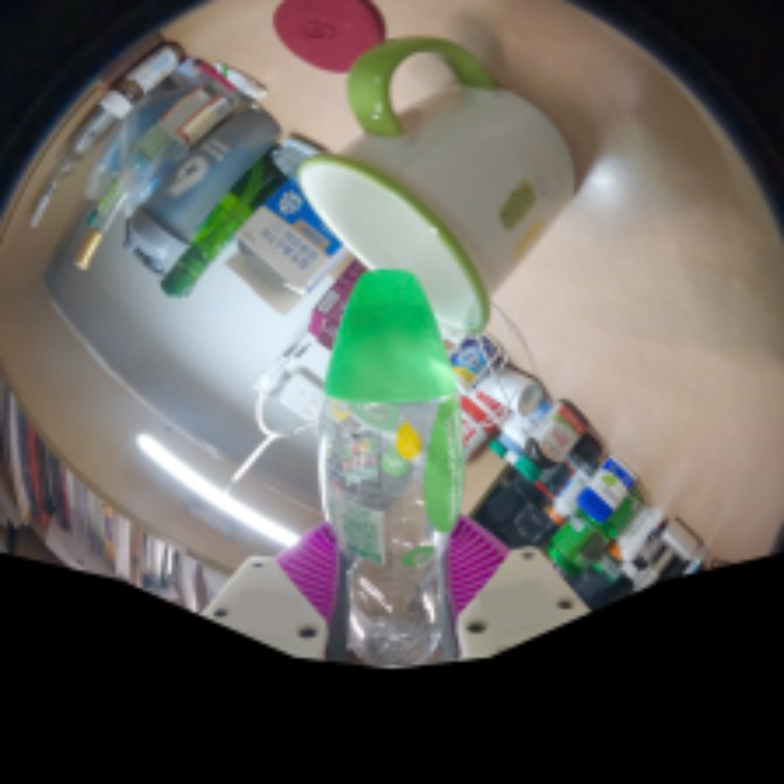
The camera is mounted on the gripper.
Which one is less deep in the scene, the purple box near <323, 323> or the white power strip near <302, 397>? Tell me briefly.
the purple box
